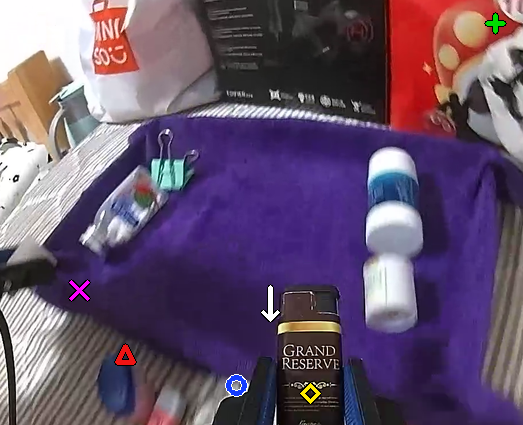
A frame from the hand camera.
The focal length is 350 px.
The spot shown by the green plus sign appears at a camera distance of 18.9 cm.
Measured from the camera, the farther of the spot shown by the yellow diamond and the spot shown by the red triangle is the spot shown by the red triangle.
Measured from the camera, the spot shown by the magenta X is 21.9 cm away.
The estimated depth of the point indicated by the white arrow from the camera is 20.5 cm.
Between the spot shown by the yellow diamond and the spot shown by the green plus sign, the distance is 26.5 cm.
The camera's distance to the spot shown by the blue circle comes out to 18.2 cm.
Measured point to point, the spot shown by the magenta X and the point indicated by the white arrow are 13.5 cm apart.
